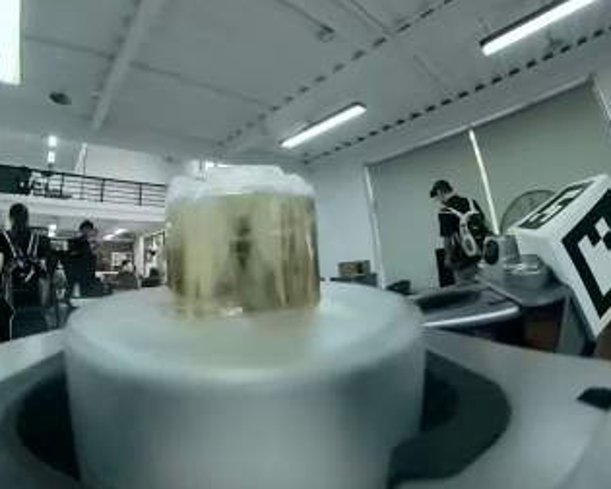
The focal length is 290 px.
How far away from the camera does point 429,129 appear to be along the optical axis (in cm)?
451.5

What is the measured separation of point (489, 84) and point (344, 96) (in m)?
2.276

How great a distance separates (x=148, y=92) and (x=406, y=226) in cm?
452.6

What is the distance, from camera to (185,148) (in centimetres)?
406.1

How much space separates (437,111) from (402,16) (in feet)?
8.302

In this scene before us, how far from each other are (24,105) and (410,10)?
170.81 inches

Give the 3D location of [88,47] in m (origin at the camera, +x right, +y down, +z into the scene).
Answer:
(-1.847, -1.662, 1.700)

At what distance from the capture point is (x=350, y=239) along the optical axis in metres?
5.774

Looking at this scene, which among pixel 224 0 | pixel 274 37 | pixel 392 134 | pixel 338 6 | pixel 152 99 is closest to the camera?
pixel 224 0

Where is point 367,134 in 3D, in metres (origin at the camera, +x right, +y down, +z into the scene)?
(1.162, -1.914, 5.038)

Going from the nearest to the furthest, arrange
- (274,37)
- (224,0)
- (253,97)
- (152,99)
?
(224,0)
(274,37)
(152,99)
(253,97)

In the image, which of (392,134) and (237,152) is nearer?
(237,152)

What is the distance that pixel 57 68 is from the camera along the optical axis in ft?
5.975

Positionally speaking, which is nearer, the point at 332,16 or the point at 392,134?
the point at 332,16

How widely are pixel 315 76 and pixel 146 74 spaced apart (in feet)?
6.107

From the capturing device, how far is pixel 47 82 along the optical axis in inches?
76.83

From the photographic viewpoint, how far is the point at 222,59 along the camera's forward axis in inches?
92.49

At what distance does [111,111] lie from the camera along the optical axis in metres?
2.831

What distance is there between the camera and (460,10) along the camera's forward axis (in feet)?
6.799

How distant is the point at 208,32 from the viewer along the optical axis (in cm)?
194.1

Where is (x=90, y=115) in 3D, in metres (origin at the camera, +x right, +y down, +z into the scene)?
(-2.677, -1.546, 2.780)

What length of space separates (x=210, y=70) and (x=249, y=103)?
0.861 metres

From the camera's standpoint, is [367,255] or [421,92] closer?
[421,92]
